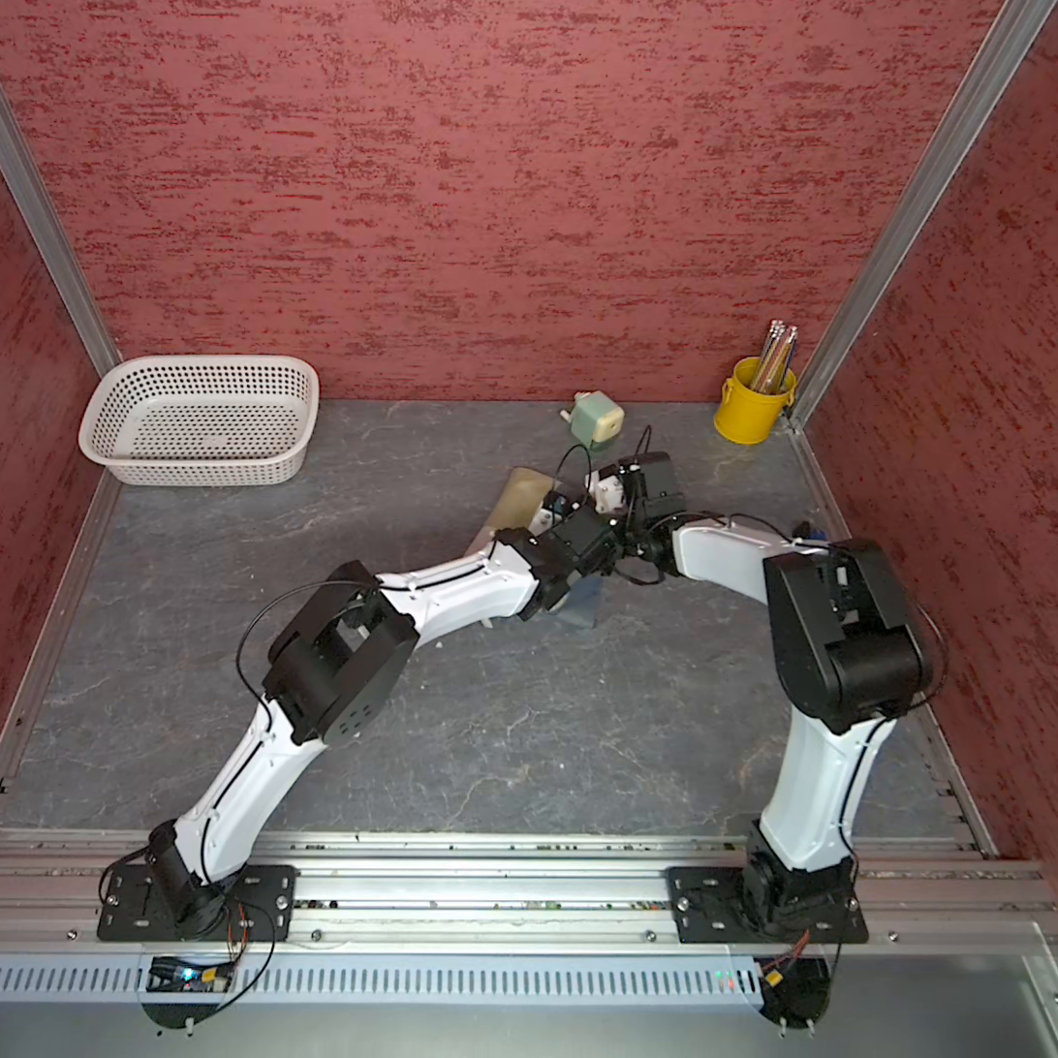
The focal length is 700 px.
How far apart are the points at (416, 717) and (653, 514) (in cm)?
38.8
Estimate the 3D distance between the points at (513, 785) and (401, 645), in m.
0.40
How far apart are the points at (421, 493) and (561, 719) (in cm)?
40.2
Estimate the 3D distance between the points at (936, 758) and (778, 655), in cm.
52.9
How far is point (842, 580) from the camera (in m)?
0.59
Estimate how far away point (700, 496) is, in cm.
112.1
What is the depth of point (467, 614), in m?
0.64
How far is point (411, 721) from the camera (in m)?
0.89
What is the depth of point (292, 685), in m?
0.58
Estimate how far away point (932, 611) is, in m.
0.95
